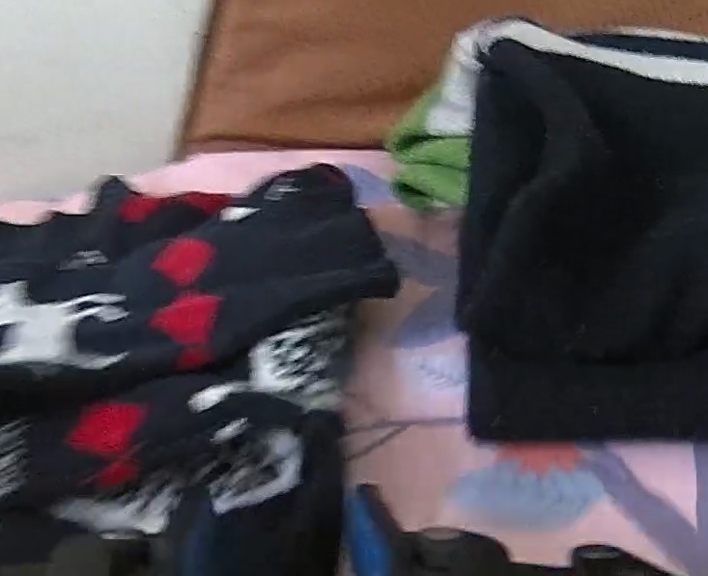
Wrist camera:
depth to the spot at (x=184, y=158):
42 centimeters
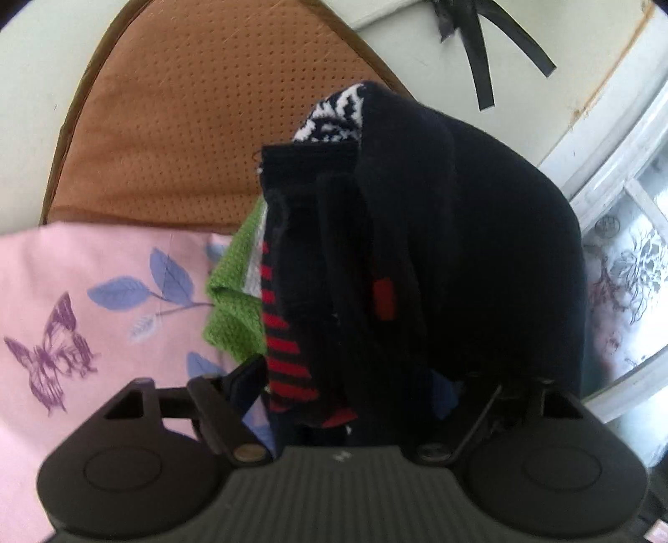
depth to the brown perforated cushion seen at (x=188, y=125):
15 centimeters
